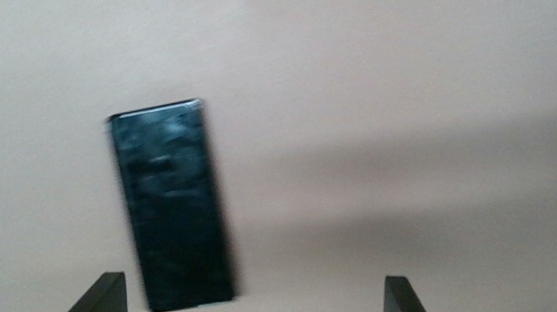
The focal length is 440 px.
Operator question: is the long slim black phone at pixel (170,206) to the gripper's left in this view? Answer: yes
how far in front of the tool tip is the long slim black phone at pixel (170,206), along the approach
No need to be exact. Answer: about 7 in
